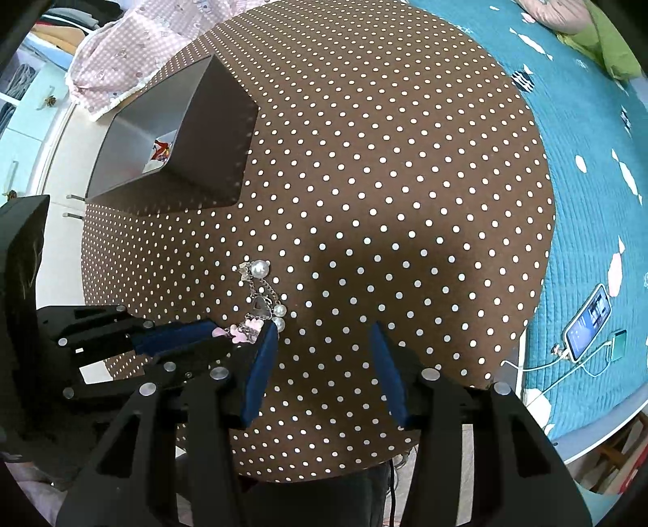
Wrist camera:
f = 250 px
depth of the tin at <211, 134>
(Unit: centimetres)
approximately 13 cm
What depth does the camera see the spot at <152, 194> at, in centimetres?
approximately 14 cm
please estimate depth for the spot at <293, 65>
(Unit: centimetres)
approximately 17 cm
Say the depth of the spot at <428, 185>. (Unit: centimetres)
approximately 13 cm
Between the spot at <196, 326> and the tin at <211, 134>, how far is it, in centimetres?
approximately 12 cm
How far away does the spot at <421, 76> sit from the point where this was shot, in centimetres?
approximately 13 cm
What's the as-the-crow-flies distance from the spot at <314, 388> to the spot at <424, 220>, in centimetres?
approximately 12 cm
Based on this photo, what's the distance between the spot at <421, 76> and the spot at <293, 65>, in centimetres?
approximately 11 cm
